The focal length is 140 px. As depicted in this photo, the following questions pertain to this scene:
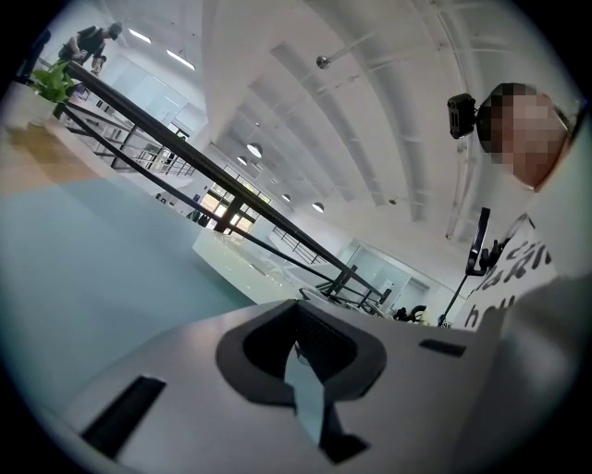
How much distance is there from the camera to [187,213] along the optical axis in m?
5.149

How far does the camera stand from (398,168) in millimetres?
2622

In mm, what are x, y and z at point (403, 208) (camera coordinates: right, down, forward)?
(3307, -797, 3663)

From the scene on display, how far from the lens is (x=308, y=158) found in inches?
179.78

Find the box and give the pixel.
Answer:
(243, 261)

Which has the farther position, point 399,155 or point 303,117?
point 303,117

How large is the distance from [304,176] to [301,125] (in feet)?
6.939

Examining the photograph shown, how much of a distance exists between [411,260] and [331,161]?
3.955 meters

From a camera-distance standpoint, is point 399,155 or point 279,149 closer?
point 399,155

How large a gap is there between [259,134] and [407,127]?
14.721 feet

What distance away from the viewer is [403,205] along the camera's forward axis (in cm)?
355.7

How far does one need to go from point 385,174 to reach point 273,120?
11.564ft

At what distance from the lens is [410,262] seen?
3369 millimetres

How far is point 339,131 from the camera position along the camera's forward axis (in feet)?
9.142

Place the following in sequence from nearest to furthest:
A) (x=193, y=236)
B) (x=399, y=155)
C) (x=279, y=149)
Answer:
(x=193, y=236) < (x=399, y=155) < (x=279, y=149)

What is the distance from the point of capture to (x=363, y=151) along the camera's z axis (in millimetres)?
3069

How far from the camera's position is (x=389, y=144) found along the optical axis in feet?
7.411

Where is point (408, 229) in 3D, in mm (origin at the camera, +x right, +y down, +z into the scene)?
(3475, -166, 3668)
